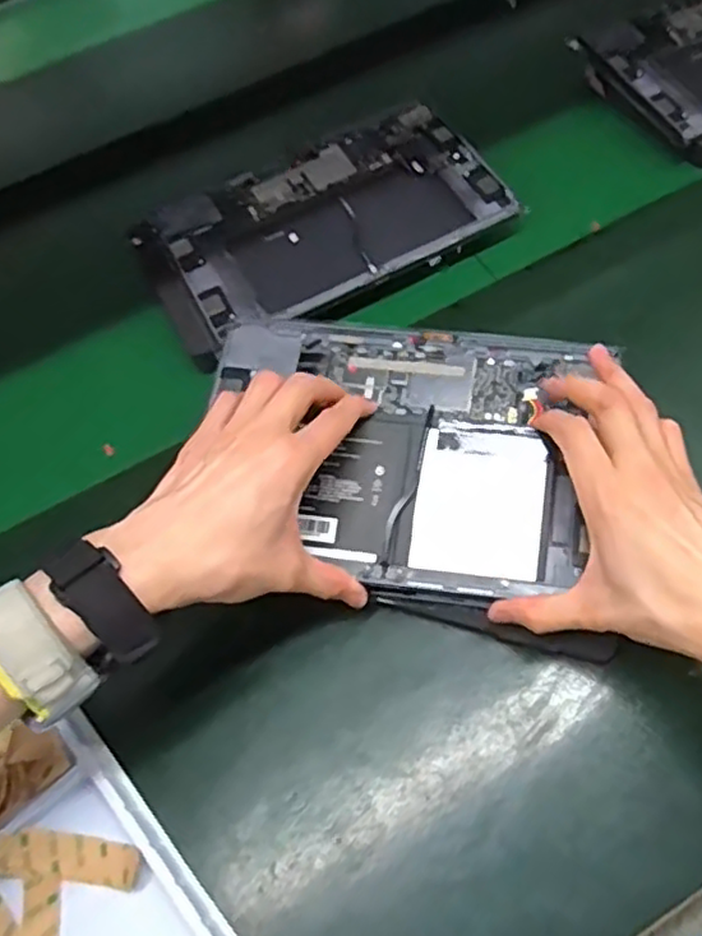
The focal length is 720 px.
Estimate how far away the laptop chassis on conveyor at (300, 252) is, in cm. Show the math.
Endpoints: (159, 301), (480, 155)
Actual span: about 27.8 cm
Apparent span = sqrt((480 - 159)^2 + (301 - 155)^2) = 353 px
Distance from the camera = focal length * actual span / apparent span = 720 * 27.8 / 353 = 56.7 cm
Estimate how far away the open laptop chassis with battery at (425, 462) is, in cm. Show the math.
Endpoints: (216, 372), (587, 372)
Actual span: about 22.8 cm
Apparent span = 587 - 216 = 371 px
Distance from the camera = focal length * actual span / apparent span = 720 * 22.8 / 371 = 44.2 cm
